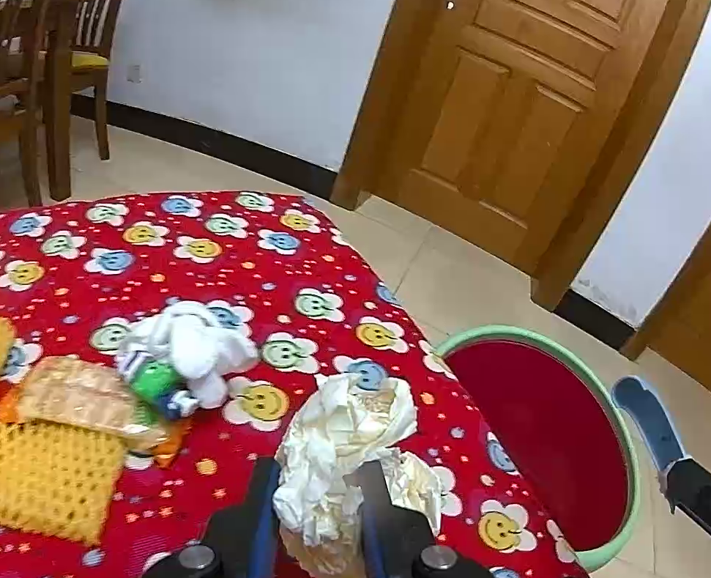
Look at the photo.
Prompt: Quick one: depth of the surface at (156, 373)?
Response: 20 centimeters

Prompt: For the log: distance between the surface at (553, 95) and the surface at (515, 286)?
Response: 78 centimeters

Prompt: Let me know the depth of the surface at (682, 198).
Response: 128 centimeters

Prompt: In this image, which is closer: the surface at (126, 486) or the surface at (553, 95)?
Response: The surface at (126, 486)

